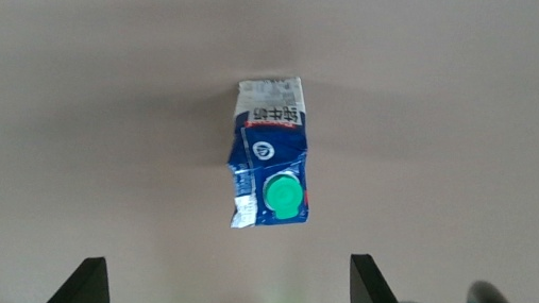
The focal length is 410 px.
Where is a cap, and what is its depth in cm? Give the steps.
Pixel: (283, 194)
Edges: (278, 175), (290, 218)
Apparent size = √((290 − 278)² + (218 − 175)²) = 45 px
Real size ≈ 3.8 cm
Depth = focal length × real size ÷ apparent size = 410 × 3.8 ÷ 45 = 34.6 cm
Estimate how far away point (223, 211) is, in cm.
58.3
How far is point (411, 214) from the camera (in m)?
0.573
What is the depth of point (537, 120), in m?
0.515
